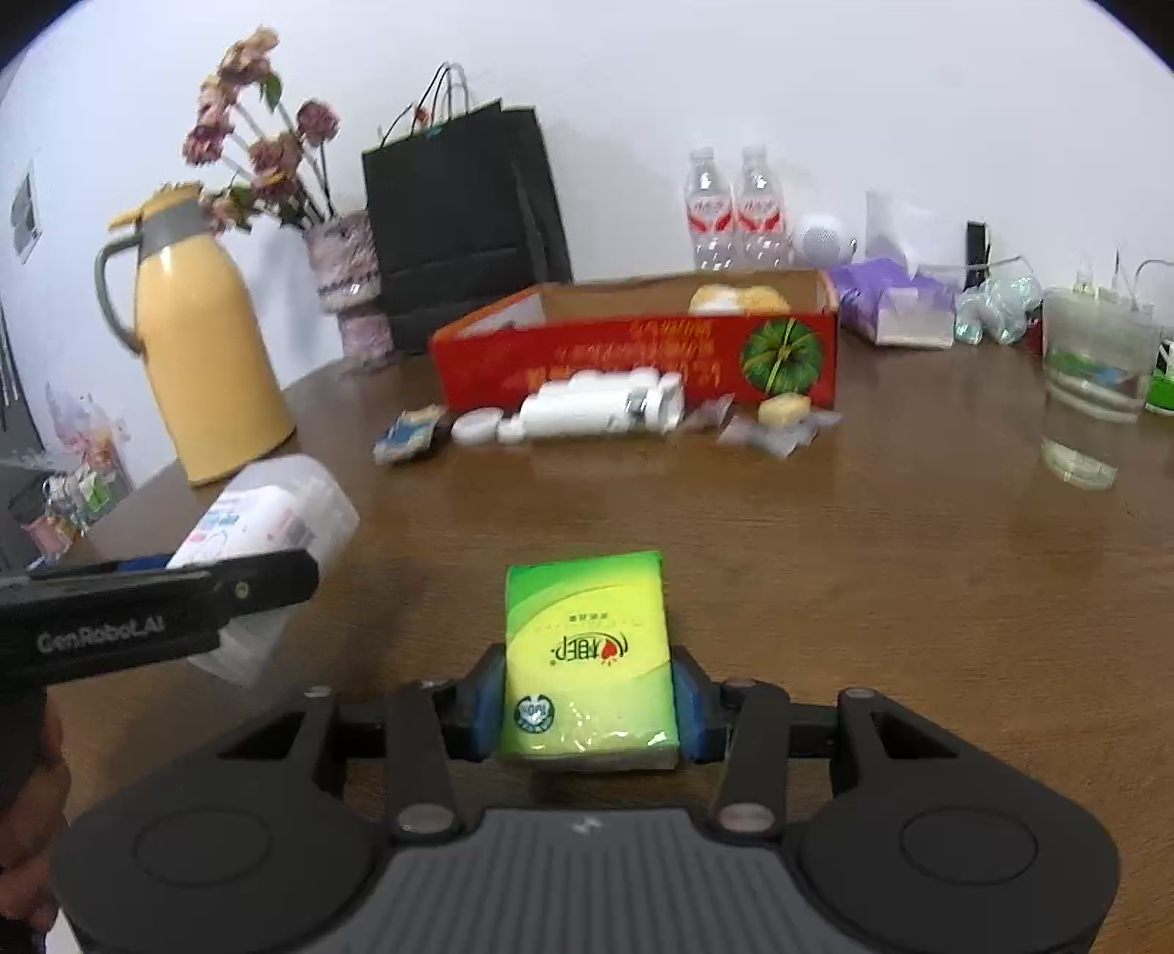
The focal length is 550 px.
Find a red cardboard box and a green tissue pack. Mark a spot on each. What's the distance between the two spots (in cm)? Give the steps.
Red cardboard box: at (544, 332), depth ≈ 38.3 cm
Green tissue pack: at (588, 671), depth ≈ 12.2 cm
Offset in the image plane ≈ 17.9 cm
Depth offset = 38.3 - 12.2 = 26.1 cm
Straight-line distance = √(offset in the image plane² + depth offset²) = √(17.9² + 26.1²) = 31.6 cm
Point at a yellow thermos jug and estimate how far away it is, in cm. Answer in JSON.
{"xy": [197, 343], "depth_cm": 40.0}
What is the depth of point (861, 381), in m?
0.391
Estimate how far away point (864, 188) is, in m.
0.535
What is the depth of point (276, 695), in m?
0.206
